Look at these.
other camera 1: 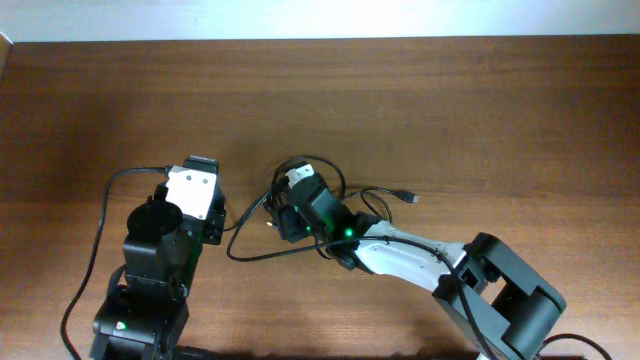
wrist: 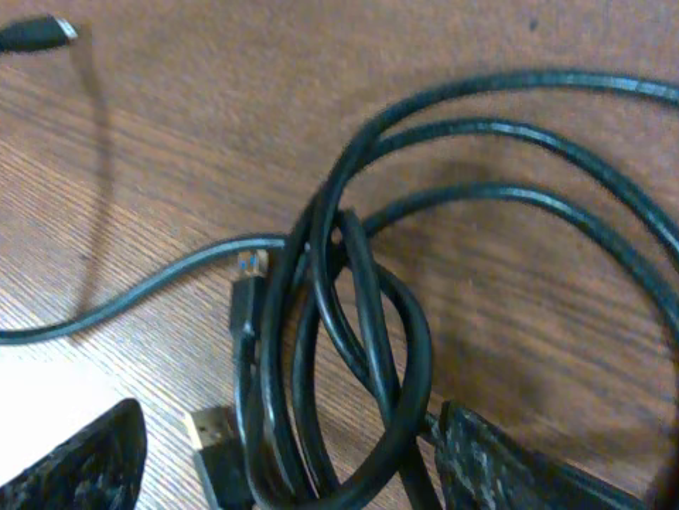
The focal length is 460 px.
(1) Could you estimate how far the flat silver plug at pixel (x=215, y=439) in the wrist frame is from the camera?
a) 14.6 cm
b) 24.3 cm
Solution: a)
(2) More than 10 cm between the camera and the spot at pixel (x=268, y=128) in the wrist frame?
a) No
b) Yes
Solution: b)
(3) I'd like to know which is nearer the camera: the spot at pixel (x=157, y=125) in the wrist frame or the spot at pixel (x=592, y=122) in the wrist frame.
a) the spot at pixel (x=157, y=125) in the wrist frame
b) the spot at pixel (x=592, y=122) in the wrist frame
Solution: b)
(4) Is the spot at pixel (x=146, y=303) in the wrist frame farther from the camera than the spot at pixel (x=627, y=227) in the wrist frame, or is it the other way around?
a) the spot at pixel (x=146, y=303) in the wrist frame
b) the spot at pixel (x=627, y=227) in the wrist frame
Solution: a)
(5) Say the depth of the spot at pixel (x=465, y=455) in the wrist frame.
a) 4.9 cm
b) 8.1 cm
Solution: b)
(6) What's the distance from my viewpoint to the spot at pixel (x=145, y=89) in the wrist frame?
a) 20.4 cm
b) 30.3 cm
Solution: a)
